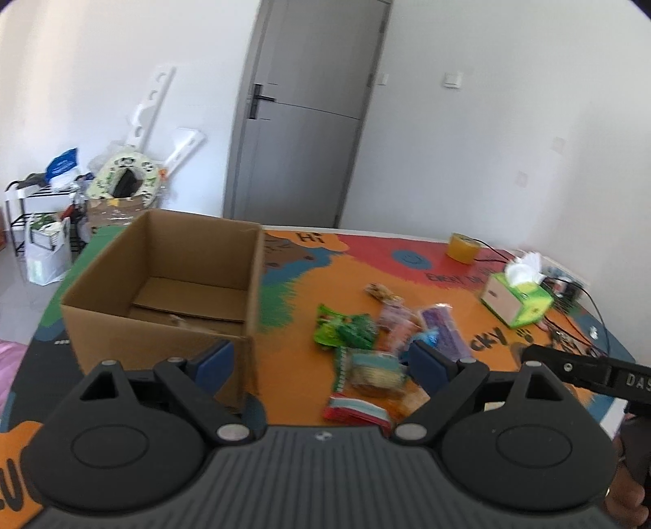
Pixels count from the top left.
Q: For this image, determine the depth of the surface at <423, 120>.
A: 133.6 cm
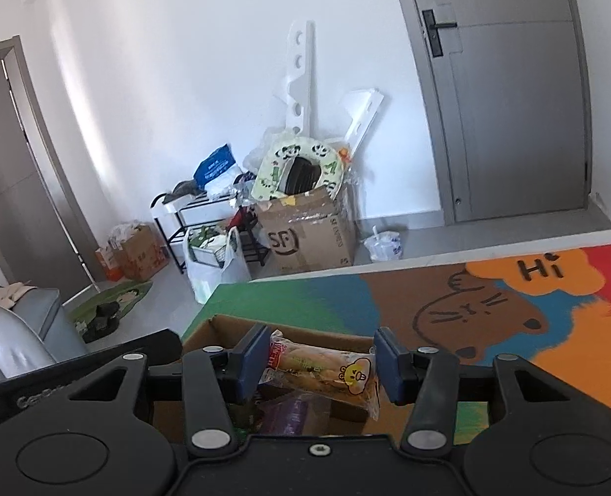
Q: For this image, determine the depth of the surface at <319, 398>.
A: 22.5 cm
